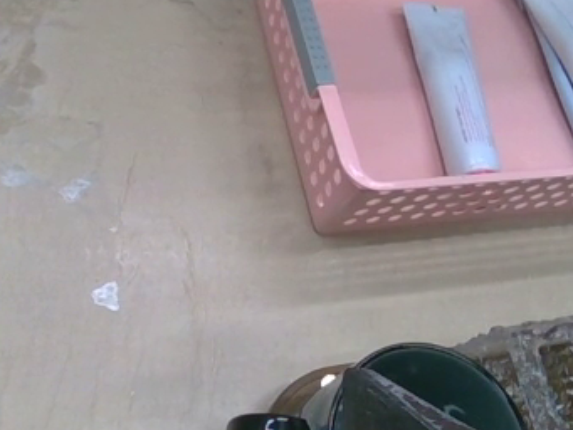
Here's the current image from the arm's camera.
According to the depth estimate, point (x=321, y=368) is 42.9 centimeters from the camera.
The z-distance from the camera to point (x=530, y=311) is 49.0 centimeters.
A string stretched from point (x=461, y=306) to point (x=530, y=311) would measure 4.7 centimeters.
